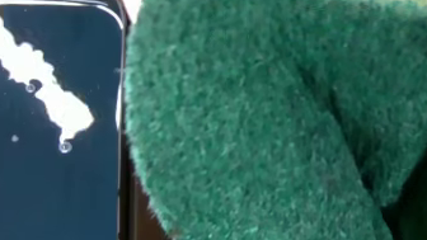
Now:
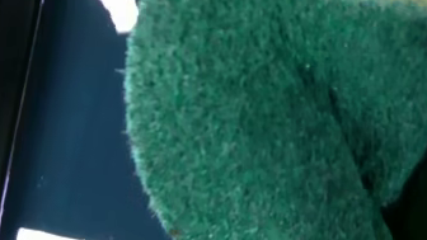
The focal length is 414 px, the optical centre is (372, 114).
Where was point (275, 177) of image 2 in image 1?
moved
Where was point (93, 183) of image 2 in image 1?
out of view
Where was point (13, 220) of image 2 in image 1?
out of view
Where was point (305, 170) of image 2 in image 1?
moved
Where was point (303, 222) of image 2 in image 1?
moved
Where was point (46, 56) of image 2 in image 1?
out of view
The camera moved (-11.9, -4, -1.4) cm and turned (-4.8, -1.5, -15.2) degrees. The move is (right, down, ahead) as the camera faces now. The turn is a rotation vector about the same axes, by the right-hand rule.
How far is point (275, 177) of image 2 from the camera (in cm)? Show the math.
Same point in image 1: it moved, so can't triangulate
Depth by eye ~ 7.1 cm
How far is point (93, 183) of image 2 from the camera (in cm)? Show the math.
Same point in image 1: out of view, so can't triangulate
Depth by eye ~ 22.3 cm
